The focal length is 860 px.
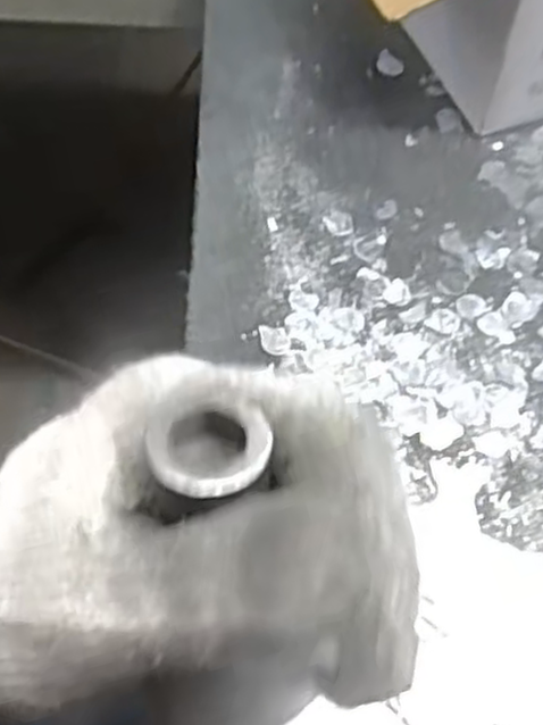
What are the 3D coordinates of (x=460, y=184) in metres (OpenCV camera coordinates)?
(0.100, -0.091, 0.471)

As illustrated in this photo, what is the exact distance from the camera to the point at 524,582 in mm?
303

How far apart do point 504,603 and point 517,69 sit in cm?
28.3

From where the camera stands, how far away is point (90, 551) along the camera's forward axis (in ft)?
0.537

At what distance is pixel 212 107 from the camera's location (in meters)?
0.498

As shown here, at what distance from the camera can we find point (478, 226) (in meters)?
0.454

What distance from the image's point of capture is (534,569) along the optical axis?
30.7 cm

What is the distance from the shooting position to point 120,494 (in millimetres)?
177

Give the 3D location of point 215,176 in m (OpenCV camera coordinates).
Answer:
(-0.029, -0.093, 0.462)

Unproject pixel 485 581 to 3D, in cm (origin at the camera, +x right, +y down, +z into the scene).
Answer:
(7.7, 7.9, 30.1)

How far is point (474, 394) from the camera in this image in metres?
0.395

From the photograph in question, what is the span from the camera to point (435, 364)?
405 mm

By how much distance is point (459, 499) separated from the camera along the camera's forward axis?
1.052 feet

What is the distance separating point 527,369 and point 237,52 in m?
0.253

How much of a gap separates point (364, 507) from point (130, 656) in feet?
0.171

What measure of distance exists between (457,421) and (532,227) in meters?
0.126
